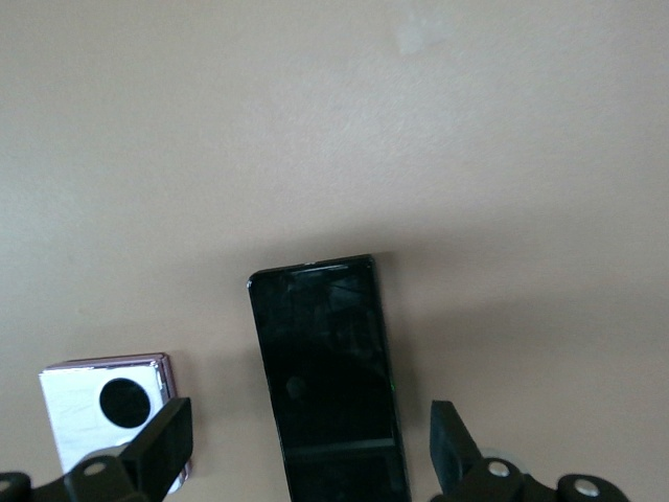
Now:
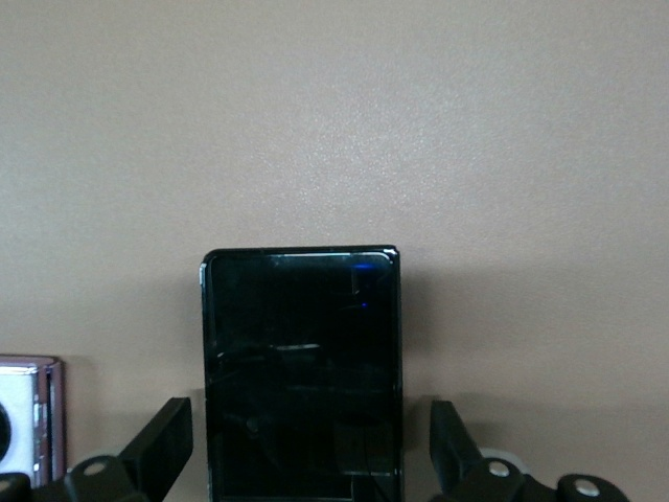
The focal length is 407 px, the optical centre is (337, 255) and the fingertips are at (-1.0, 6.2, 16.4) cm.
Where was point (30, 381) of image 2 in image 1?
[154, 370]
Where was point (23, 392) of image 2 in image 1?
[151, 377]
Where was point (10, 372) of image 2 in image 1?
[141, 366]
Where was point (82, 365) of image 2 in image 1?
[179, 355]
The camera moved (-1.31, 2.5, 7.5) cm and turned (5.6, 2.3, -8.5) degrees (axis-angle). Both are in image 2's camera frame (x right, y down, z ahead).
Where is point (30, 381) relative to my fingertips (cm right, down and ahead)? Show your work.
Match in image 1: (154, 370)
Lens distortion: small
With the camera's turn undone = (154, 370) rotated by (-5.6, -2.3, 8.5) degrees = (109, 386)
Disparity in x = 109 - 30 = 79 px
Pixels from centre = 109 - 337 = -228 px
Depth = (focal length * move right - pixels from centre * move ahead) / disparity = (407 * (-1.31) - (-228) * 7.5) / 79 = (-533.17 - (-1710)) / 79 = 1176.83 / 79 = 14.9 cm
Right of the camera: about -11.4 cm
Down from the camera: about 4.7 cm
Offset = (right, down, depth) - fingertips = (-11.4, 4.7, 14.9) - (-1.0, 6.2, 16.4) = (-10.4, -1.5, -1.5) cm
Between the fingers? no
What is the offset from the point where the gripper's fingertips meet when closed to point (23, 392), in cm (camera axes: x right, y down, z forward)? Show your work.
Match in image 1: (151, 377)
Lens distortion: small
With the camera's turn undone = (151, 377) rotated by (-5.6, -2.3, 8.5) degrees = (104, 393)
Disparity in x = 104 - 23 = 81 px
Pixels from centre = 104 - 337 = -233 px
Depth = (focal length * move right - pixels from centre * move ahead) / disparity = (407 * (-1.31) - (-233) * 7.5) / 81 = (-533.17 - (-1747.5)) / 81 = 1214.33 / 81 = 15.0 cm
Right of the camera: about -11.7 cm
Down from the camera: about 5.1 cm
Offset = (right, down, depth) - fingertips = (-11.7, 5.1, 15.0) - (-1.0, 6.2, 16.4) = (-10.7, -1.1, -1.4) cm
Between the fingers? no
